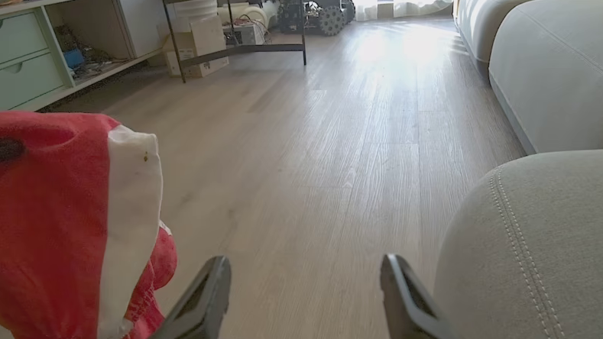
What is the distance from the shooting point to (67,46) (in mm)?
2062

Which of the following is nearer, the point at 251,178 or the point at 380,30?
the point at 251,178

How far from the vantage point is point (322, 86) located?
1926 millimetres

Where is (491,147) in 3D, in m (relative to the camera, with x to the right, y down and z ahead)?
(0.582, -0.065, 1.181)

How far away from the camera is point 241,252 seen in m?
0.86

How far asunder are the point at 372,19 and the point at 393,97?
7.116 ft

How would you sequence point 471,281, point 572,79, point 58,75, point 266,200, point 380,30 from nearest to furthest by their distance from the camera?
point 471,281
point 572,79
point 266,200
point 58,75
point 380,30

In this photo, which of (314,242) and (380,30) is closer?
(314,242)

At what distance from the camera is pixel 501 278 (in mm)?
304

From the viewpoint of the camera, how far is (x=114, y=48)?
211.5cm

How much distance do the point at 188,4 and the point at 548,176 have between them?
7.375 feet

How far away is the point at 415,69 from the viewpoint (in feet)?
6.61

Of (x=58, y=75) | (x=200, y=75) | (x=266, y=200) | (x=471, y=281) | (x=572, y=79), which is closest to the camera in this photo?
(x=471, y=281)

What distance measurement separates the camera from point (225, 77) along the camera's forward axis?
7.543 feet

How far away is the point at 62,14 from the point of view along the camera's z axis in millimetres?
2108

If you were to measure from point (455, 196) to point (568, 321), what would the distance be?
0.76 meters

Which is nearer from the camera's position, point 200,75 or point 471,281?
point 471,281

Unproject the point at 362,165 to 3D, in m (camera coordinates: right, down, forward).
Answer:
(0.186, -0.010, 1.171)

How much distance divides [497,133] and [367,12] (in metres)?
2.67

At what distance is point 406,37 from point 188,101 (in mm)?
1626

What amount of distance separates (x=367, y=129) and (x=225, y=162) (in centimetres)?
52.4

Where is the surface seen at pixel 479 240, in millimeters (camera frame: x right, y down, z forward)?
(173, 69, 365)

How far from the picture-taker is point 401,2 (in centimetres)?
349.1
